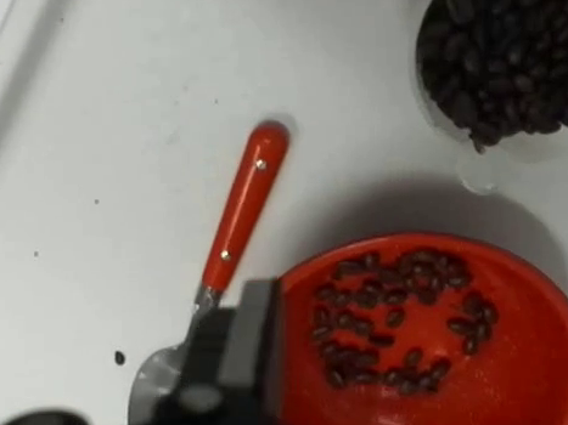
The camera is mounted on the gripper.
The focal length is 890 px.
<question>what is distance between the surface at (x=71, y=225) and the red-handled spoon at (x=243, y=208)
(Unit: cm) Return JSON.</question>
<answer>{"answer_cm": 8.3}</answer>
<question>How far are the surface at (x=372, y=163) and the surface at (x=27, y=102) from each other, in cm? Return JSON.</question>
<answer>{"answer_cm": 15.0}</answer>
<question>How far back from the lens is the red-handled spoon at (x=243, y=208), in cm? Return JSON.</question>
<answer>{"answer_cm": 39.3}</answer>
